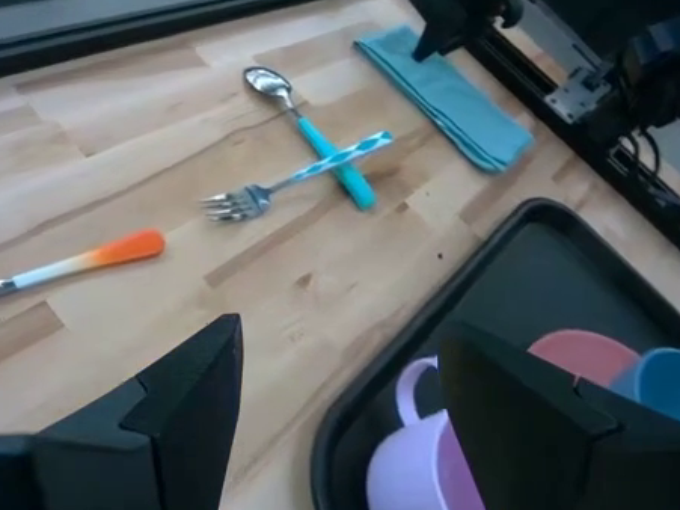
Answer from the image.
[request] Counting everything to the gripper's right as seen by the camera, is the pale pink cup at (421, 486) one of the things counted?
a) yes b) no
[reply] a)
[request] Should an alarm that triggers when the pale pink cup at (421, 486) is left of the gripper in the camera view stay silent?
a) no b) yes
[reply] b)
[request] Suppose a sound pulse were emitted from the camera. Which would it hit sooner, the pale pink cup at (421, 486) or the spoon at (264, 79)?
a) the spoon b) the pale pink cup
[reply] b)
[request] Flicking between left and right images of a stereo camera here, which would appear to jump more: the pale pink cup at (421, 486) or the spoon at (264, 79)?
a) the pale pink cup b) the spoon
[reply] a)
